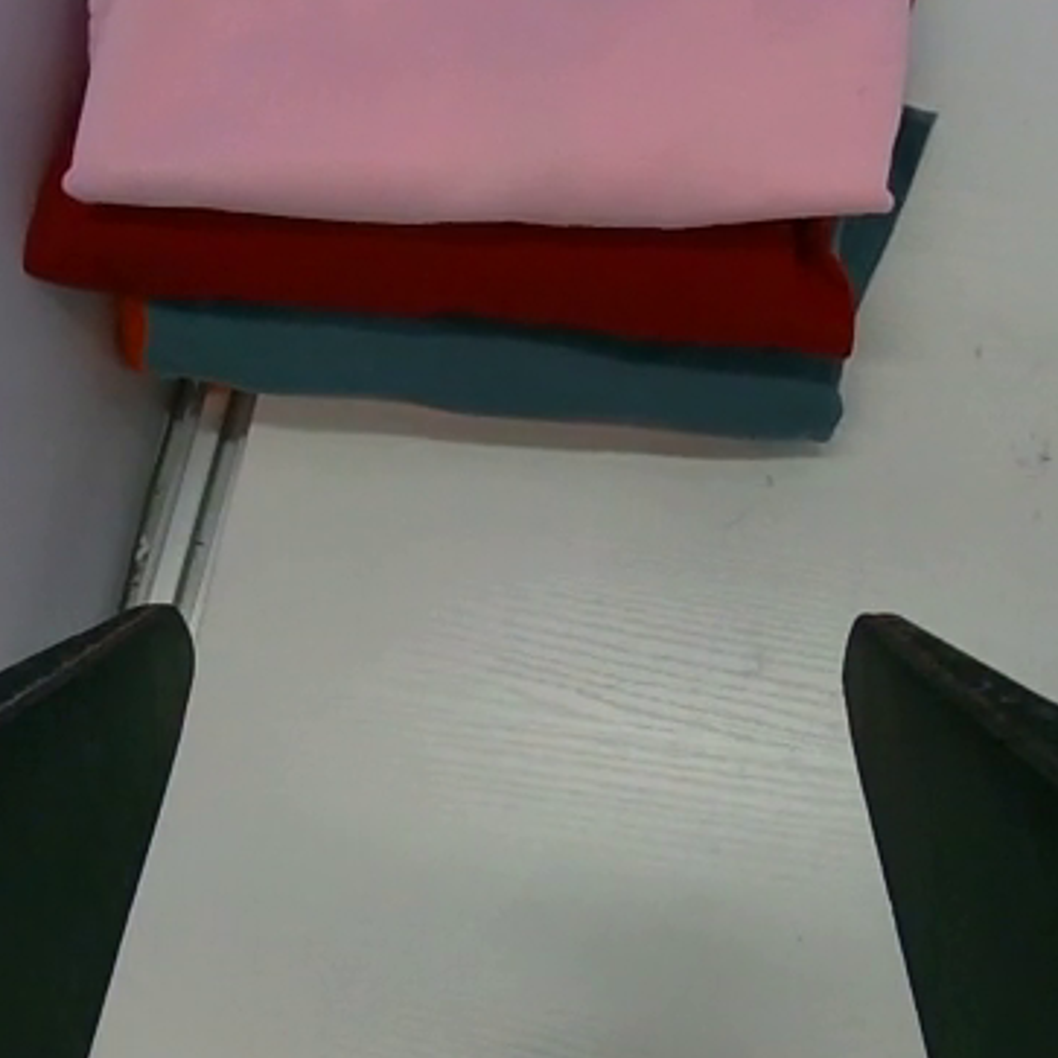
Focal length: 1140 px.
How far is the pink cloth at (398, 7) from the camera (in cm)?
34.8
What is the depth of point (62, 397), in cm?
41.3
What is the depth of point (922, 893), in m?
0.122
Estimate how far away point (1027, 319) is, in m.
0.410
